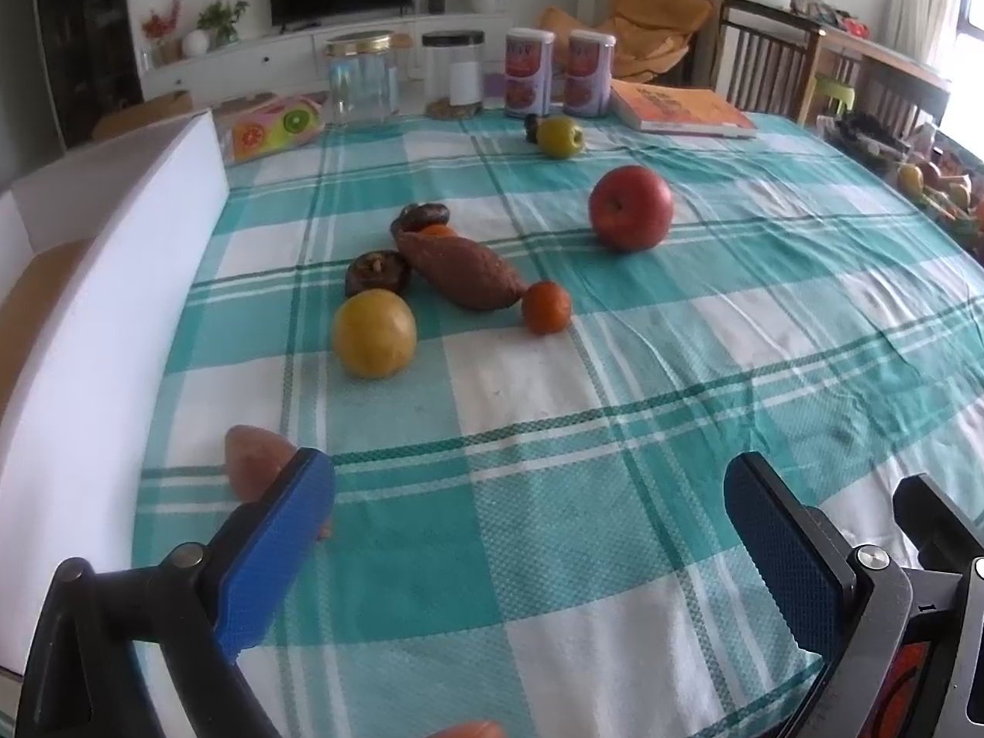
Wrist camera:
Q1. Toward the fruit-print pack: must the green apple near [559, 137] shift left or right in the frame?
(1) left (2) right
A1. 1

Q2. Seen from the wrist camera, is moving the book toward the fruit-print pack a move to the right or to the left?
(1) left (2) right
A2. 1

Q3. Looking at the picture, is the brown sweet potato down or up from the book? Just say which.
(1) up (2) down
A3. 2

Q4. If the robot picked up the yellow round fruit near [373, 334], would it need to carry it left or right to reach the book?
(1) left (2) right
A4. 2

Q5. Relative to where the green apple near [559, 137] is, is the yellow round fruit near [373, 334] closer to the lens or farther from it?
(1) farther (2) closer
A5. 2

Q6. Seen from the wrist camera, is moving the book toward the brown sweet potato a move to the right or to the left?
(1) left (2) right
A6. 1

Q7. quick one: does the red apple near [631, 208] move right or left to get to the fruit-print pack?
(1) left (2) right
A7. 1

